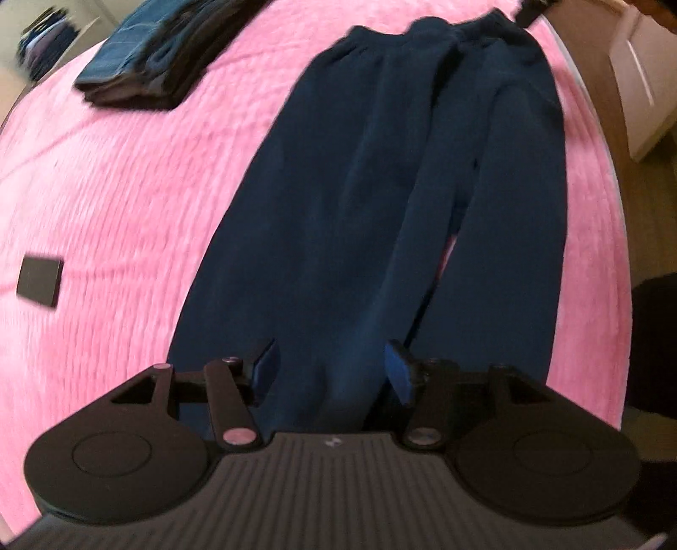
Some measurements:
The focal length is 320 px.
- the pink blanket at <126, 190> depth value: 30 cm
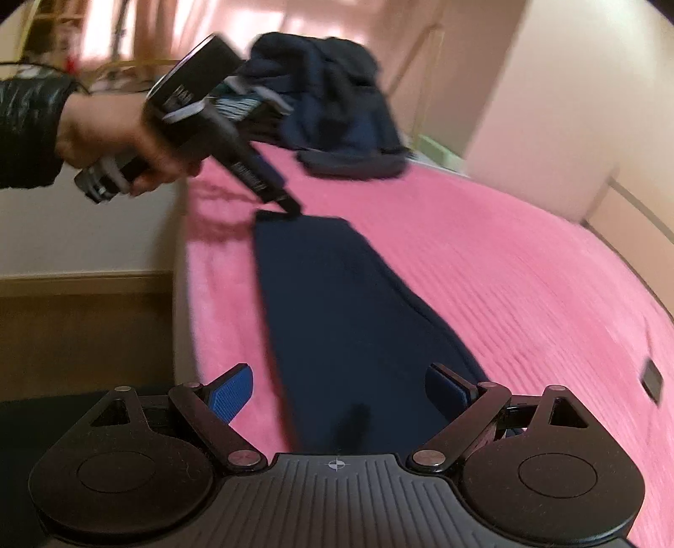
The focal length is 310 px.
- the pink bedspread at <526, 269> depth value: 51 cm
